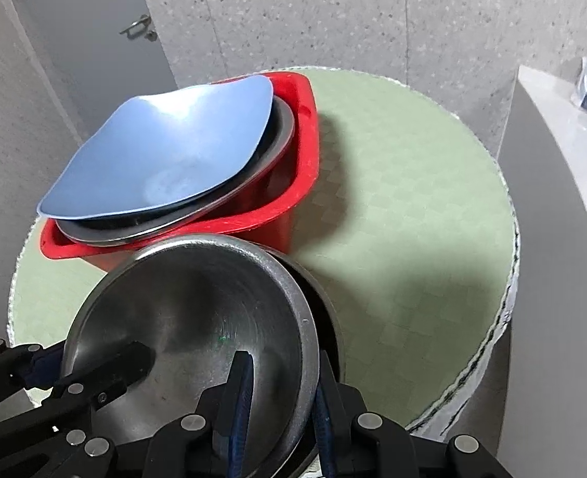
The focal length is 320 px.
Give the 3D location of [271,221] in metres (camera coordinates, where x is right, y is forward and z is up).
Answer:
(-0.011, 0.155, 0.009)

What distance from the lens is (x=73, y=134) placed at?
1.448 m

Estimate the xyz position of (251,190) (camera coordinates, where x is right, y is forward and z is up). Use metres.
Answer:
(-0.023, 0.175, 0.027)

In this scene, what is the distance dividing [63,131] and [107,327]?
1840 millimetres

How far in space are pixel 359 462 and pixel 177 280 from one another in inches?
4.49

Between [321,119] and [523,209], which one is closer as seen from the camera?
[321,119]

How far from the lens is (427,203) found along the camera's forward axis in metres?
0.247

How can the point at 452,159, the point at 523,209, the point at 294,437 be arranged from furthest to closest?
1. the point at 523,209
2. the point at 452,159
3. the point at 294,437

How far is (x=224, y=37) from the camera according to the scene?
0.870m

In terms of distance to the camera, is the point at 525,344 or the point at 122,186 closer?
the point at 122,186

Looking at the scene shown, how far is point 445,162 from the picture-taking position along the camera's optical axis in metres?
0.279

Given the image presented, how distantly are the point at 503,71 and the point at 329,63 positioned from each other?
51.4cm

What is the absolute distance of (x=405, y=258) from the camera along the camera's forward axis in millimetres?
215

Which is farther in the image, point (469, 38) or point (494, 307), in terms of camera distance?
point (469, 38)

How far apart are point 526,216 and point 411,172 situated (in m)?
0.536

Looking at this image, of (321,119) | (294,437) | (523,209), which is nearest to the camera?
(294,437)

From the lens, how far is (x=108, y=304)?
134 millimetres

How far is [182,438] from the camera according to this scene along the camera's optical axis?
62 millimetres

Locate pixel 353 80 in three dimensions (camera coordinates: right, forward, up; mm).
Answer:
(88, 421, 232)

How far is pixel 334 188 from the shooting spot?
27.0 cm

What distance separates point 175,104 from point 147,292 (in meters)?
0.207

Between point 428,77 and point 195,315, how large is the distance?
3.057 ft

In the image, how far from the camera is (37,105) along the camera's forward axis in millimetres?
1168
